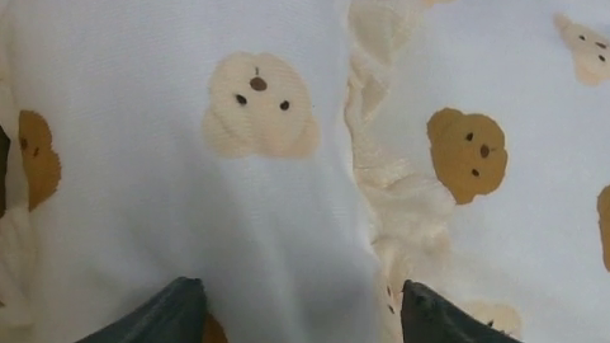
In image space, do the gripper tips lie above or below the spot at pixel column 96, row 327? The gripper tips appear above the spot at pixel column 96, row 327 in the image.
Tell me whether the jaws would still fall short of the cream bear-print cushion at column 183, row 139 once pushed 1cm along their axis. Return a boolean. True
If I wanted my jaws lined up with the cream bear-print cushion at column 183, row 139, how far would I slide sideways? 31mm left, more or less.
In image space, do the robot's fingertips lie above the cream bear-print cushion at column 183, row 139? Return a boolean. False.
